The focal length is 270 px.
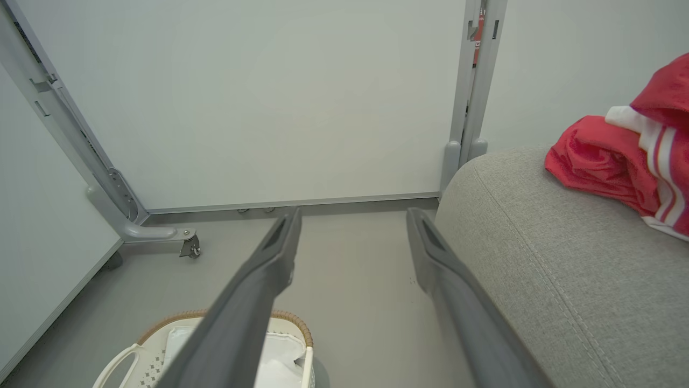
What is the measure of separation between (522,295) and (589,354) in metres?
0.070

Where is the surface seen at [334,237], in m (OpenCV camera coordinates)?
(-0.037, 0.073, 0.798)

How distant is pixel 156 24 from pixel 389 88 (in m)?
0.534

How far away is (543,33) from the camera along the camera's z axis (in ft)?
1.753

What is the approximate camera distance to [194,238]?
76.8cm

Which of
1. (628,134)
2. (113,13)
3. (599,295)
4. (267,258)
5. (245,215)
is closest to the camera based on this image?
(267,258)

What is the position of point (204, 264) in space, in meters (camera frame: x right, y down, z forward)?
(-0.416, 0.151, 0.759)

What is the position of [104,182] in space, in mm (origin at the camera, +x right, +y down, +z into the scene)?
(-708, -90, 736)

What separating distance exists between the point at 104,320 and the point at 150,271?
6.39 inches

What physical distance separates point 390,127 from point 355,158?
0.409ft

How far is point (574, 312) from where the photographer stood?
21.1cm

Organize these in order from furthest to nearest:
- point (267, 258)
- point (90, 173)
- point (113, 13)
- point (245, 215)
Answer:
point (245, 215) → point (90, 173) → point (113, 13) → point (267, 258)

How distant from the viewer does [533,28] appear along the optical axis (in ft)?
1.742

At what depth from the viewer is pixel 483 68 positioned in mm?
587

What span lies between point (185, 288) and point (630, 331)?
835 millimetres

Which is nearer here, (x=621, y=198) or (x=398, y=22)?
(x=621, y=198)

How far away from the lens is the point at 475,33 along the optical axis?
0.548m

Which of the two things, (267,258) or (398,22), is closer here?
(267,258)

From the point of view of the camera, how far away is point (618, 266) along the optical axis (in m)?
0.216

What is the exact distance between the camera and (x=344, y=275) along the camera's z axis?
68.3cm

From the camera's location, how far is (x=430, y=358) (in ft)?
1.648

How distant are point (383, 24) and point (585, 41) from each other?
0.440 meters

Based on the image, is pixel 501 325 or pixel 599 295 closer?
pixel 501 325
